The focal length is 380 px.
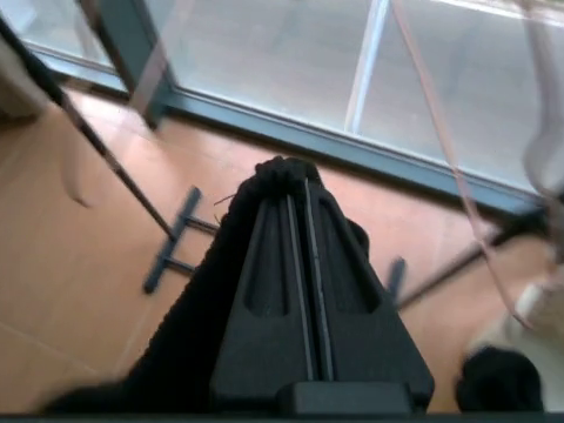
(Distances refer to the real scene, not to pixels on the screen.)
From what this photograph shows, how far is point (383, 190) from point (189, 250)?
2.301 ft

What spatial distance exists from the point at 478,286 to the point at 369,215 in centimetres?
40.2

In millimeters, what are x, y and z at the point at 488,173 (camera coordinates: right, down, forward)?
(696, -129, 1308)

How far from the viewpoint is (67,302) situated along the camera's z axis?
1.206 metres

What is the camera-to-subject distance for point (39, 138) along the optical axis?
4.698ft

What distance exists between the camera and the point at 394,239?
4.226ft

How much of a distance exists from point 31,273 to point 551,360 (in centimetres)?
159.2

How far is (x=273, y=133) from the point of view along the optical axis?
1418 mm

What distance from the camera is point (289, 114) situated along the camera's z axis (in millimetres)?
1441

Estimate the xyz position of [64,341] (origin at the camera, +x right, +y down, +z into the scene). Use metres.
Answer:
(-0.685, 0.409, 1.163)

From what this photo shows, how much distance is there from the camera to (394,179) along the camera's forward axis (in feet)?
4.434

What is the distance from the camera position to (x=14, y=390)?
1.112 meters

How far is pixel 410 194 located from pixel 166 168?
879mm

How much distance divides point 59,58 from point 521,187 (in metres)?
1.808

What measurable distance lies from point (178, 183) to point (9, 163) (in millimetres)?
662

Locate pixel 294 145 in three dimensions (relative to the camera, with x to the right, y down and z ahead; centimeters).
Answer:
(4.4, -24.3, 140.3)

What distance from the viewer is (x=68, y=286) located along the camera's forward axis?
4.021ft

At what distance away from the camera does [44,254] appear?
1.266 m
